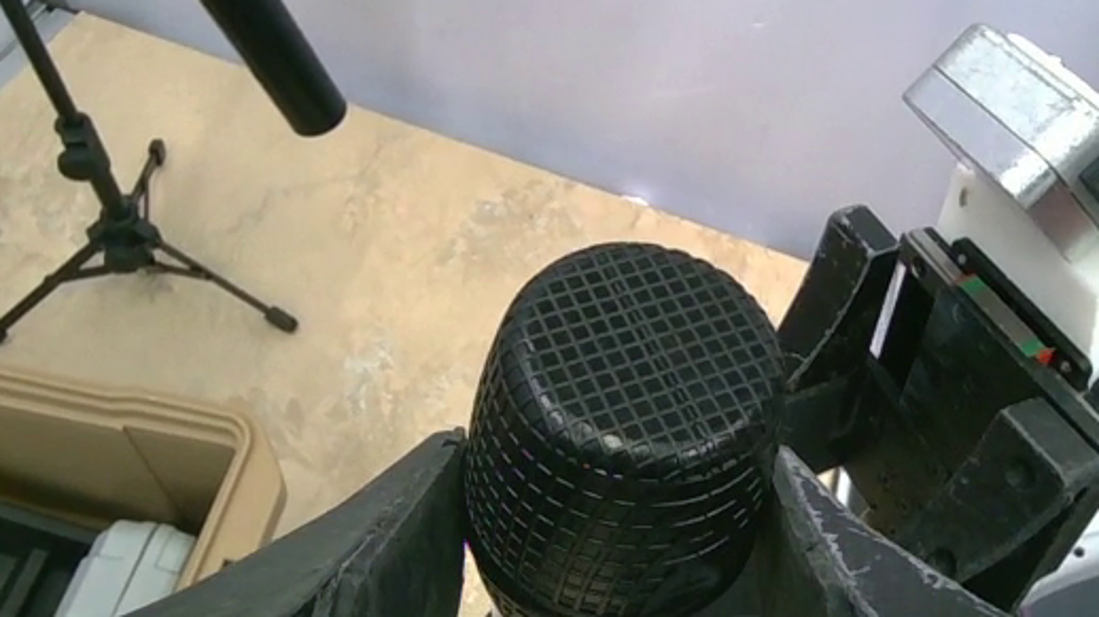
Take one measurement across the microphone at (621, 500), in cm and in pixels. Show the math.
Actual span ≈ 3.8 cm
Endpoints: (465, 468), (756, 528)
Span in the image = sqrt((756 - 465)^2 + (528 - 468)^2) = 297 px
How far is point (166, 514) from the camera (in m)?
0.504
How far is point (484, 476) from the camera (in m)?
0.114
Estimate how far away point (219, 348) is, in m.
0.627
